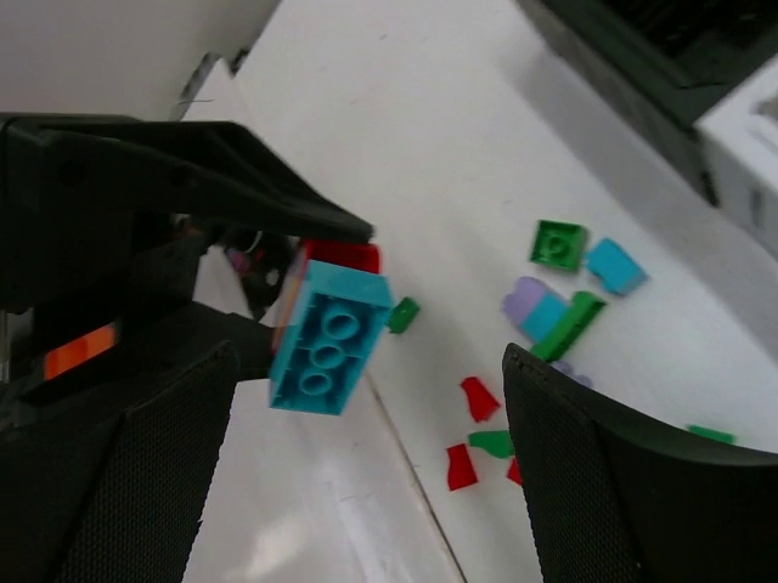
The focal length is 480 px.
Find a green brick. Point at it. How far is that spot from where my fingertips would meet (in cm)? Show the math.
Where the fingertips would meet: pixel (369, 351), depth ≈ 14.9 cm
Green brick: pixel (561, 242), depth ≈ 34.0 cm
Forward = object depth - fingertip depth = 34.0 - 14.9 = 19.1 cm
Right of the fingertips ≈ 12.9 cm
Down from the fingertips ≈ -5.7 cm
Straight-line distance = √(forward² + right² + down²) = √(19.1² + 12.9² + (-5.7)²) = 23.7 cm
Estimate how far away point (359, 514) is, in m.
0.447
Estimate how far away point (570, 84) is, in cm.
36.3
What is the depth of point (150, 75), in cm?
71.0
